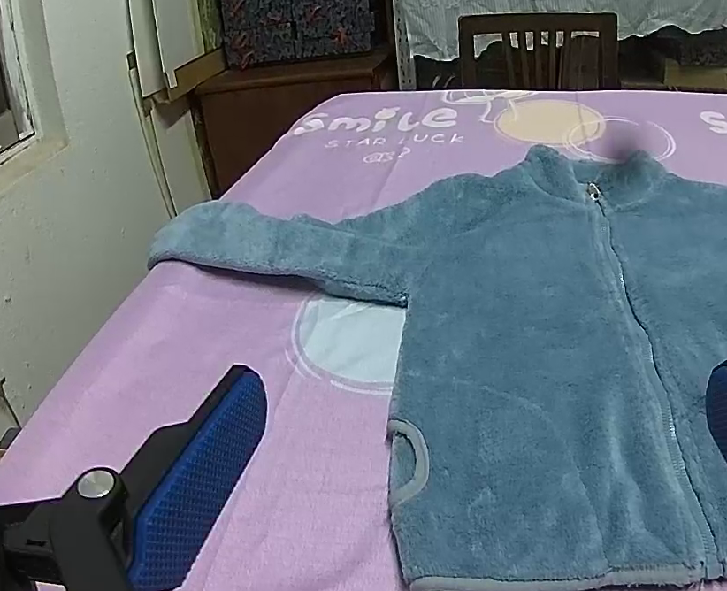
Which of the point at (426, 95) and the wooden chair is at the greater distance from the camera?
the wooden chair

Locate a blue fleece zip jacket and estimate the distance from the camera (inches).
(576, 337), 13.7 inches

